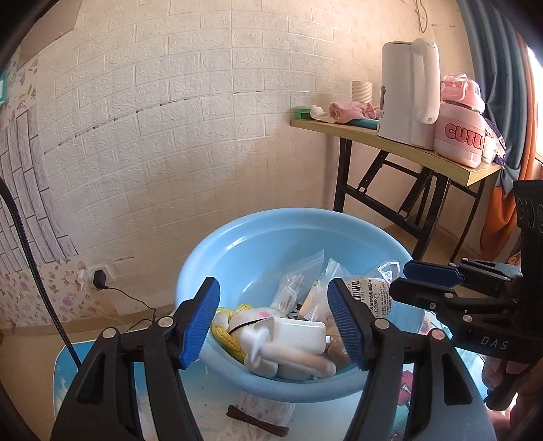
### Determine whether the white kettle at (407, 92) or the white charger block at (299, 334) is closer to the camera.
That would be the white charger block.

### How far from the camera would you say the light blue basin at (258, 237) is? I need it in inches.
11.5 in or so.

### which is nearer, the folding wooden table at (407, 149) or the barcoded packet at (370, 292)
The barcoded packet is nearer the lens.

